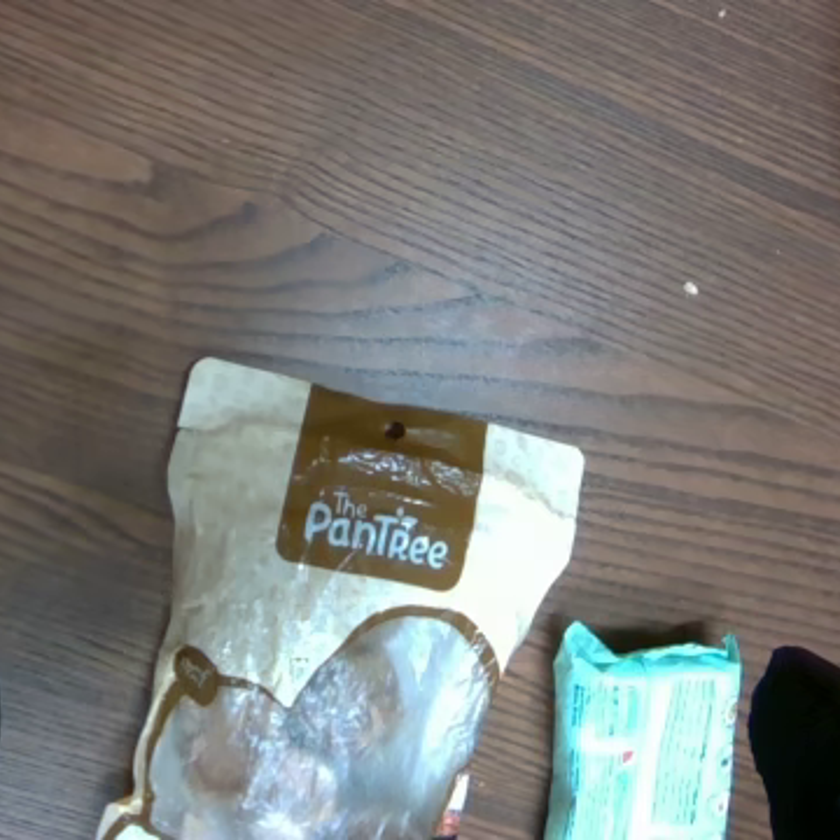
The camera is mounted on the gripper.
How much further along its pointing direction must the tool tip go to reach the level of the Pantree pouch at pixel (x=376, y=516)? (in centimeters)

approx. 16 centimeters

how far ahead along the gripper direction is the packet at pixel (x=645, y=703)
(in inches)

approx. 6 inches

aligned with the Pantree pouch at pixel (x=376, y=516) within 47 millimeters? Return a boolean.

false

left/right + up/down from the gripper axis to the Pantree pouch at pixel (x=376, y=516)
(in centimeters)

1 centimeter right, then 8 centimeters down

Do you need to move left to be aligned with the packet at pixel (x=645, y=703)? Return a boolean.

false

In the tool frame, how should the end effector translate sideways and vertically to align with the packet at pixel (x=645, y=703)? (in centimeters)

11 centimeters right; 15 centimeters down

